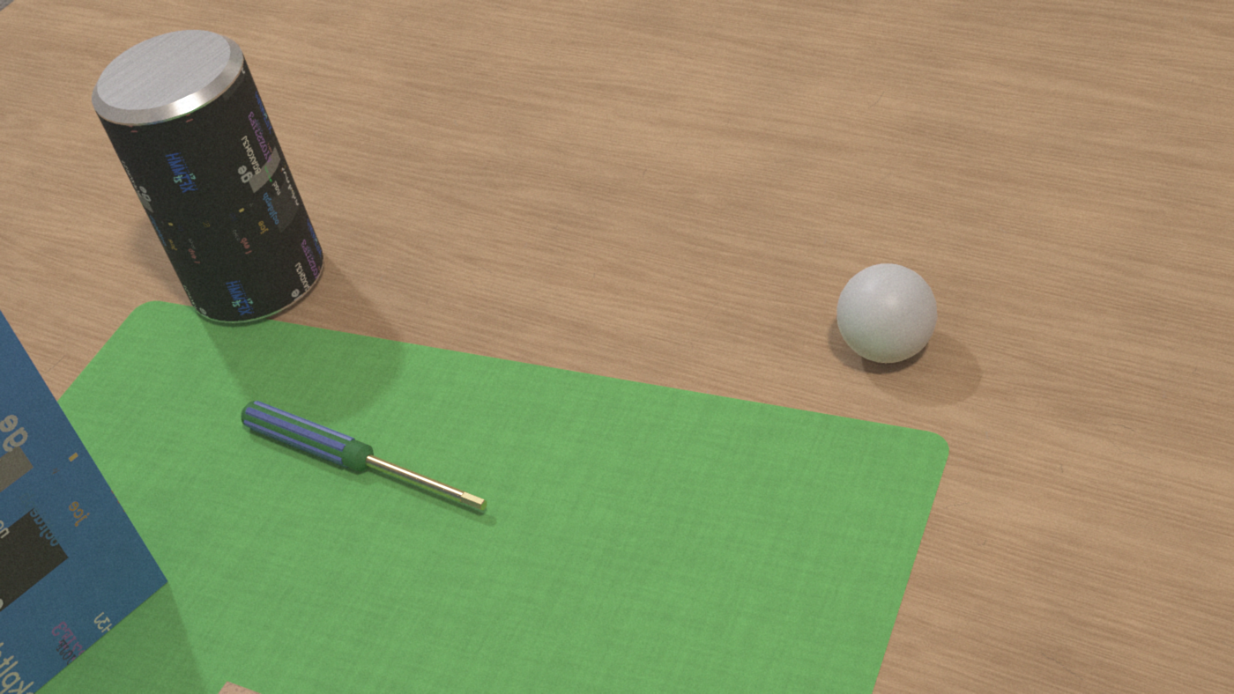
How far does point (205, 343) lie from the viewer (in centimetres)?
70.8

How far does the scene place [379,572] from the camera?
0.592m

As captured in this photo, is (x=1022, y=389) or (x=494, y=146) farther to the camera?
(x=494, y=146)

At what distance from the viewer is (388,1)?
0.902 m

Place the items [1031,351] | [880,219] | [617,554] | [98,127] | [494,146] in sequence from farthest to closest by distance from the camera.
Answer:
[98,127] > [494,146] > [880,219] > [1031,351] > [617,554]

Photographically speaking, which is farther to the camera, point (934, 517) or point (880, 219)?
point (880, 219)

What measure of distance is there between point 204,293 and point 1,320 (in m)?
0.194

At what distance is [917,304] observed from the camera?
0.599m

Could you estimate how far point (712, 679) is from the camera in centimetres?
53.2

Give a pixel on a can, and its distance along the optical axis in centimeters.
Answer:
(210, 173), 65.1 centimeters

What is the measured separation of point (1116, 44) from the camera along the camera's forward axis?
75.1cm

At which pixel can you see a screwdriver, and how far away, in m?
(339, 448), 0.627 m

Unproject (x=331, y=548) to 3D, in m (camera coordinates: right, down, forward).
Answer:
(-0.112, 0.079, 0.605)

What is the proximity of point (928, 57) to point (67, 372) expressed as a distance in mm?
443

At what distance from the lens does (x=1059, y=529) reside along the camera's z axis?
55.2 centimetres

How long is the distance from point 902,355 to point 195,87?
1.012ft

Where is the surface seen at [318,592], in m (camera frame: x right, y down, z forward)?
(-0.115, 0.094, 0.590)

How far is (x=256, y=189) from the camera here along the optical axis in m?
0.669

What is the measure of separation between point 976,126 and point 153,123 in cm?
37.1
